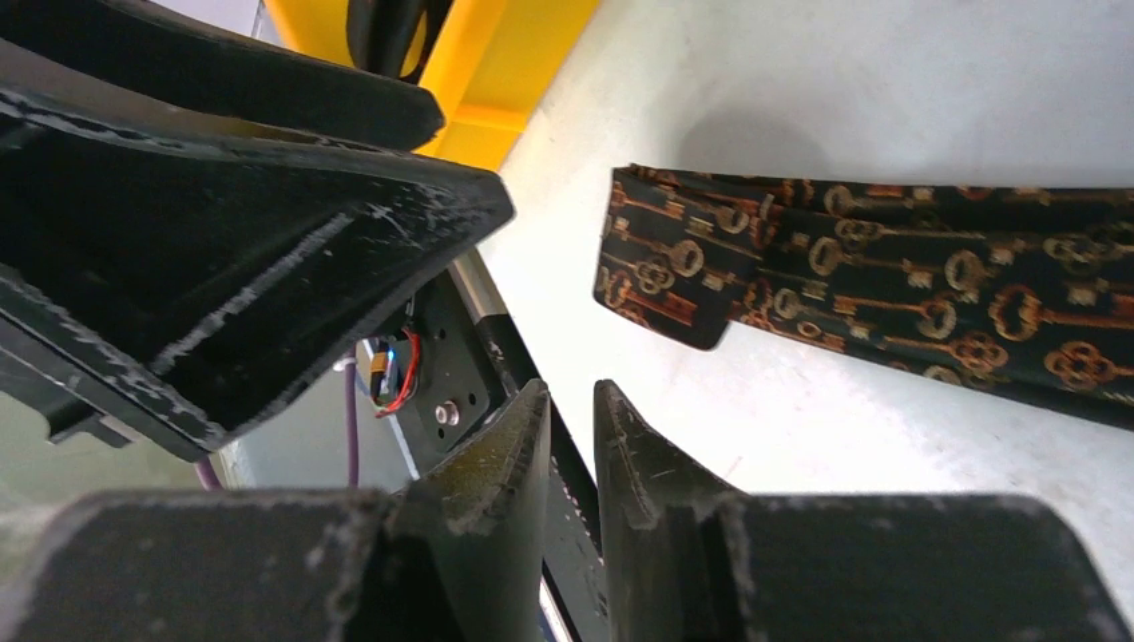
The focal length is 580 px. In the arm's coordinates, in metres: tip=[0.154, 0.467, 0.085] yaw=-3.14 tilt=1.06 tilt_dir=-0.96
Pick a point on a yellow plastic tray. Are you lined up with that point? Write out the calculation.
Yellow plastic tray: pixel (506, 40)
Going straight down, the gripper lands at: (727, 357)
Gap right in the picture ≈ -0.067 m
Gap up in the picture ≈ 0.115 m
Picture right, in the arm's axes = (cos(yaw), sin(yaw)) = (cos(-3.14), sin(-3.14)) = (-1.000, -0.002)
Picture up, in the arm's axes = (-sin(yaw), cos(yaw)) = (0.002, -1.000)
Move = gap right · picture right + gap up · picture up = -0.067 · (-1.000, -0.002) + 0.115 · (0.002, -1.000) = (0.067, -0.115) m
New position = tip + move = (0.154, 0.467) + (0.067, -0.115) = (0.221, 0.352) m
Distance to move = √(0.067² + (-0.115)²) = 0.133 m
Lined up (within 0.02 m)? 0.133 ≥ 0.02, so no
